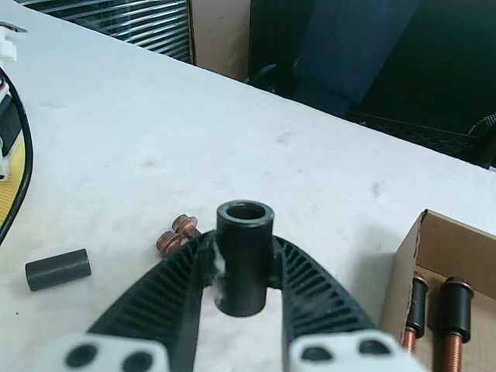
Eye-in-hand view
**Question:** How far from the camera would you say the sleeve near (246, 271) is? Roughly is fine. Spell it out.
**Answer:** twelve centimetres

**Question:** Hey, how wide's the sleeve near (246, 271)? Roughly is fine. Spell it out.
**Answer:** two centimetres

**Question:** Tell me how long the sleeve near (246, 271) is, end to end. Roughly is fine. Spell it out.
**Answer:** four centimetres

